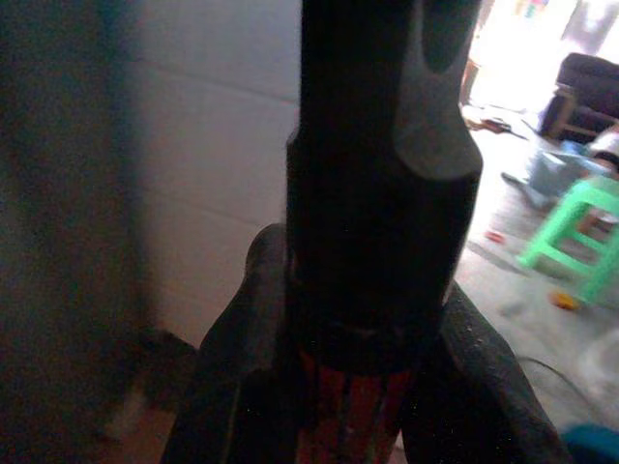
depth at the spot at 376,435 = 6.9 centimeters.
the spot at 220,27 to the spot at 376,435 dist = 61.2 centimeters.
nearer to lens (the spot at 328,411 / the spot at 211,94) = The spot at 328,411.
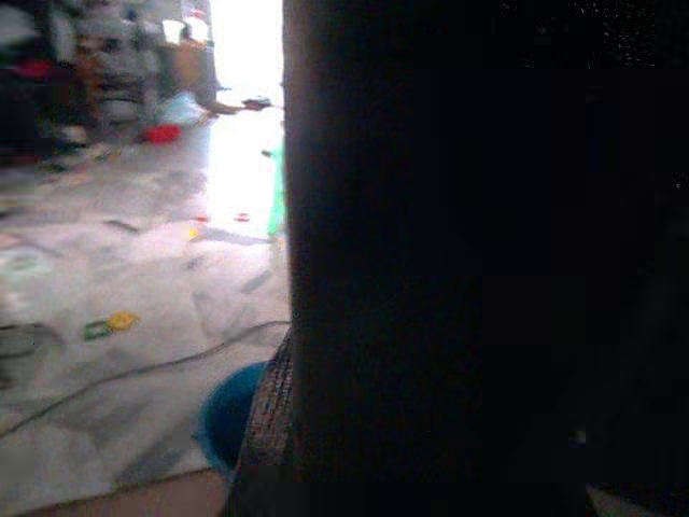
depth at the spot at 70,487 = 85.0 centimeters.
the spot at 285,450 to the spot at 483,83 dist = 5.5 centimeters.
nearer to lens (the spot at 276,392 / the spot at 425,40) = The spot at 425,40.
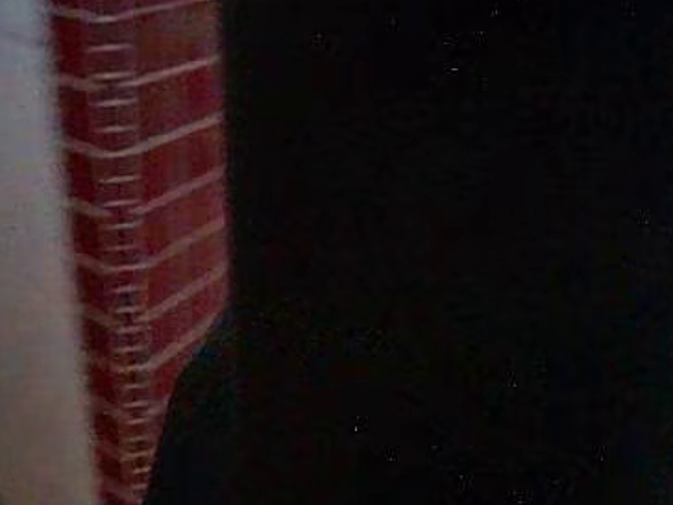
depth at the spot at 98,352 = 59.3 centimeters.
the spot at 468,208 to the spot at 87,370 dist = 60.9 centimeters.
nearer to lens (the spot at 420,126 / the spot at 130,143) = The spot at 420,126.
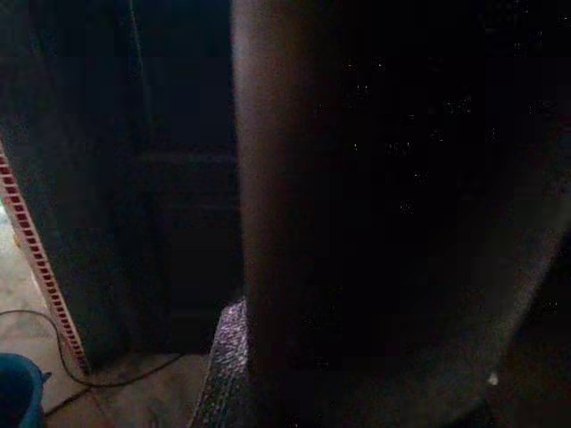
depth at the spot at 247,349 = 7.2 centimeters.
the spot at 4,158 to the spot at 27,229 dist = 14.5 centimeters.
nearer to lens (the spot at 527,173 / the spot at 144,197) = The spot at 527,173.
